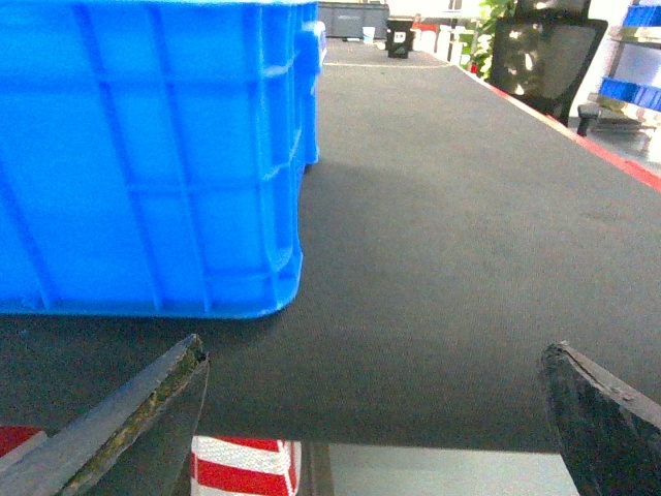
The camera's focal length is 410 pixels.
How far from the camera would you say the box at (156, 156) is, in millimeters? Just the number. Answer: 186
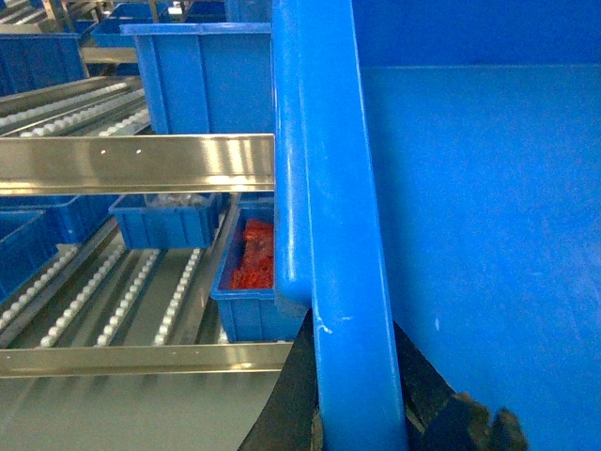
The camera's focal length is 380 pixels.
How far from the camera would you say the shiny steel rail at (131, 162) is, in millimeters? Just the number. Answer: 629
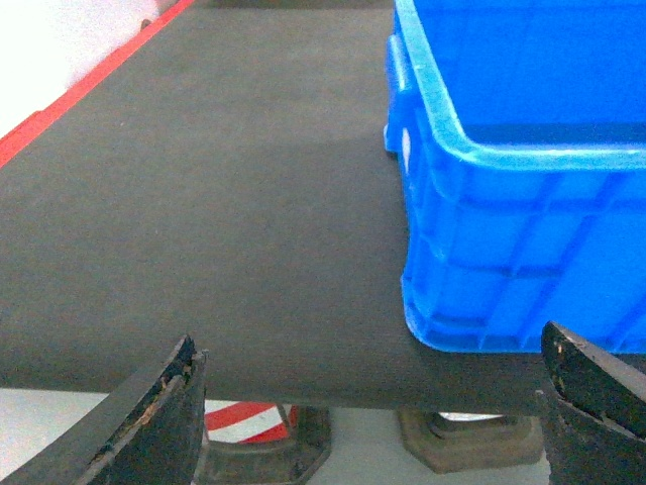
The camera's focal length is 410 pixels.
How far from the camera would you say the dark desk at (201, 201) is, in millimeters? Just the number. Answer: 428
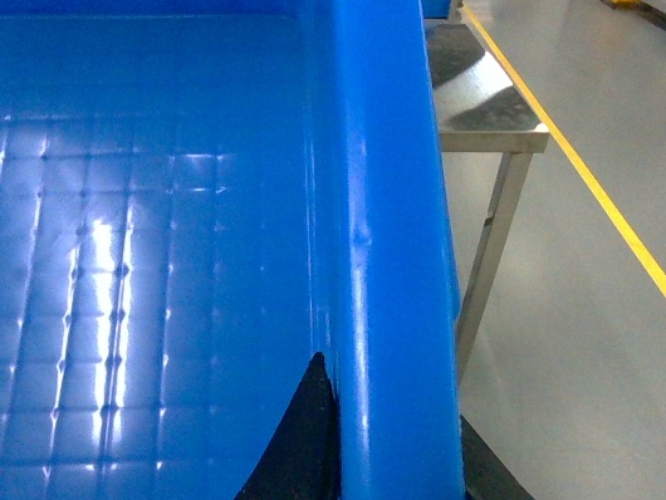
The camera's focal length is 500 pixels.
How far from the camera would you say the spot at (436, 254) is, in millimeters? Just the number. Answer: 74
